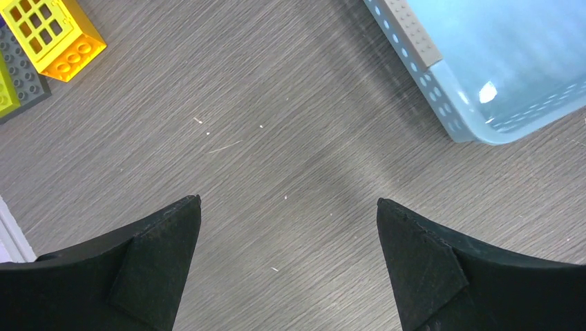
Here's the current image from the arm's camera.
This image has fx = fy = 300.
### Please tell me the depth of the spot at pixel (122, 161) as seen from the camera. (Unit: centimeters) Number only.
31.6

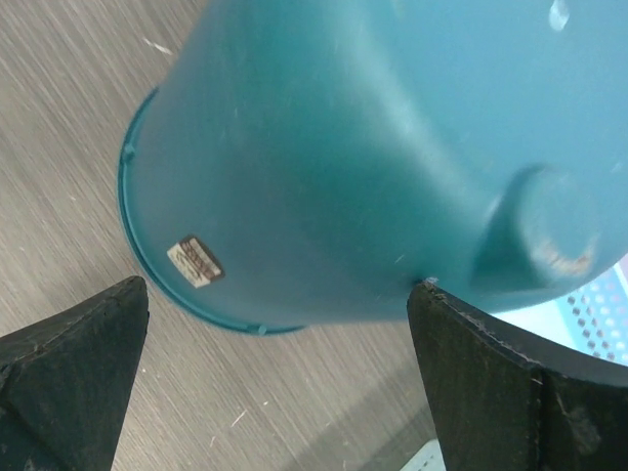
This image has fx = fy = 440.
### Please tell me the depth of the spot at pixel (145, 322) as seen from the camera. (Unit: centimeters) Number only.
14.6

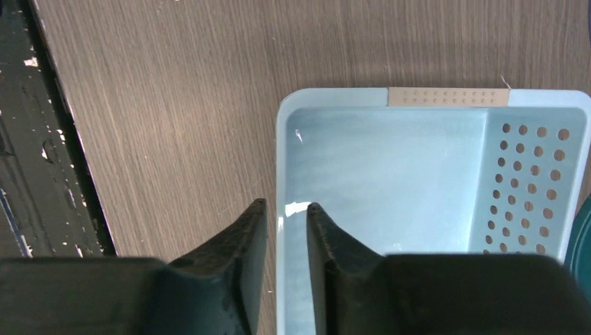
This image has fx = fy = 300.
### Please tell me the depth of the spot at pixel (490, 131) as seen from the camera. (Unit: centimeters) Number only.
27.3

